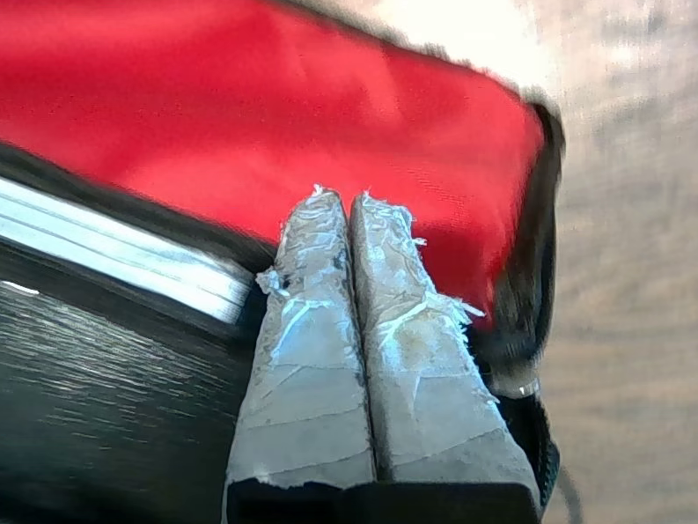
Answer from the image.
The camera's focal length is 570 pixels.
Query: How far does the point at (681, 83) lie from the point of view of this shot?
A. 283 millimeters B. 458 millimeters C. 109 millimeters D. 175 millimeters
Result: A
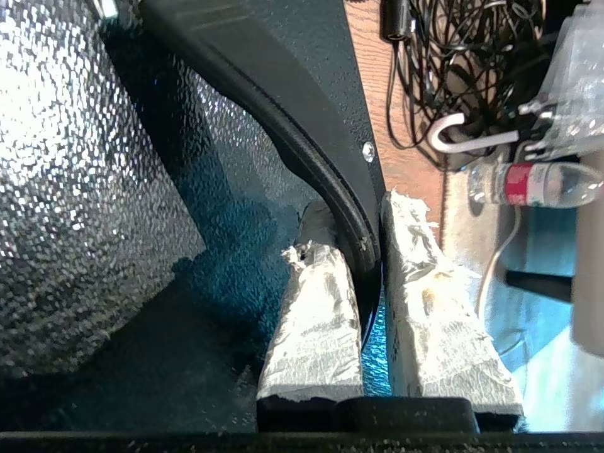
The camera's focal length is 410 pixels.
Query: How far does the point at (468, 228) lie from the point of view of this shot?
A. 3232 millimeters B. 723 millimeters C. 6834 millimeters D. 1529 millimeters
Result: B
